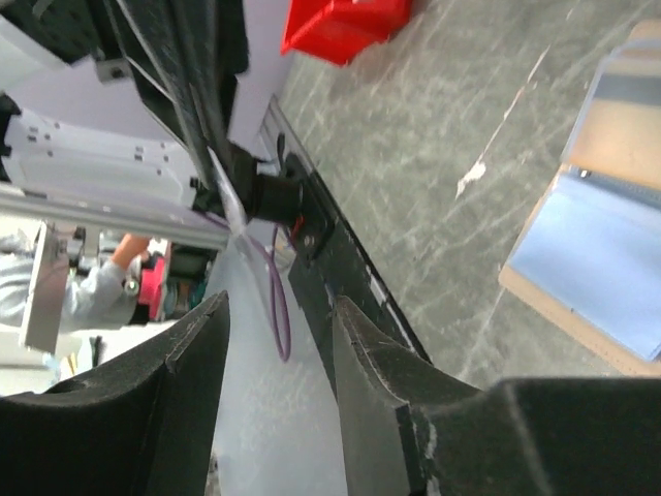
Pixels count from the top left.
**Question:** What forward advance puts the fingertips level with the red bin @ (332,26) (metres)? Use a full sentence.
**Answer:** Depth-wise, along the approach, the red bin @ (332,26) lies in front of the fingers by 0.394 m.

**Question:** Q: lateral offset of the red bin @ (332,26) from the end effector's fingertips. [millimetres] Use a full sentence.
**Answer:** The left/right gap between the gripper fingers and the red bin @ (332,26) measures 42 mm to the right.

